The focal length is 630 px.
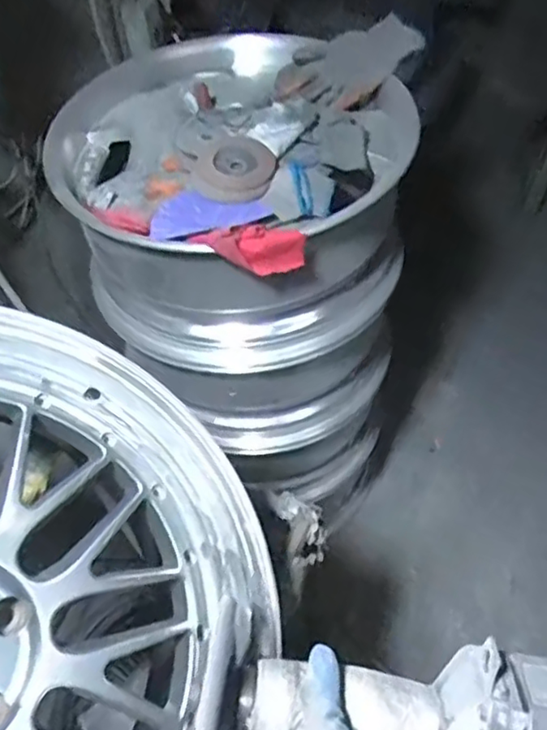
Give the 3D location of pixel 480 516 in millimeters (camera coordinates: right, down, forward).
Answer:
(444, 327, 1355)

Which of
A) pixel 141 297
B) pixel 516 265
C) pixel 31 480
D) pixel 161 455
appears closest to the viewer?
pixel 161 455

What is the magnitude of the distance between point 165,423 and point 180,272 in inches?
10.77

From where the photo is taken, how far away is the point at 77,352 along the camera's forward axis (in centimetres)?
53.3

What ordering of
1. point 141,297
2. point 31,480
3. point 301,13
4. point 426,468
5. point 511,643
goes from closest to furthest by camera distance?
1. point 31,480
2. point 141,297
3. point 511,643
4. point 426,468
5. point 301,13

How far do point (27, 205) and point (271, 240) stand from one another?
514 mm

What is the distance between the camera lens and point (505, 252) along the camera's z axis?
1822 mm

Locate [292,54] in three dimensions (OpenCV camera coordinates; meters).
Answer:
(0.027, -0.441, 0.915)

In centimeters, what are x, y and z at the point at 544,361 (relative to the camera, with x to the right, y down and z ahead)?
(82.0, -0.9, 191.4)

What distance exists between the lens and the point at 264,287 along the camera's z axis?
0.799 metres

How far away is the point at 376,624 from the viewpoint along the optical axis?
1.283m

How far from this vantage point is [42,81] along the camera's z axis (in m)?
1.022

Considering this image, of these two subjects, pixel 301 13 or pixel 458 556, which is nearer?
pixel 458 556

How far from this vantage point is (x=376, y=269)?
95.7 cm

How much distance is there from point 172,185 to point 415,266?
116.1 cm

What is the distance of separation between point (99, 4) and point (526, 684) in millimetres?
1124

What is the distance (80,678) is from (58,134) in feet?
2.317

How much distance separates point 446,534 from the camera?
134.3 centimetres

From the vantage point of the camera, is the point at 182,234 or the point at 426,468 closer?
the point at 182,234

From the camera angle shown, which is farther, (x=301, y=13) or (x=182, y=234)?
(x=301, y=13)

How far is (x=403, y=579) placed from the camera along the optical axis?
1.320m

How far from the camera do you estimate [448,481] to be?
1416mm

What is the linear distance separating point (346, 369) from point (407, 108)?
408 mm
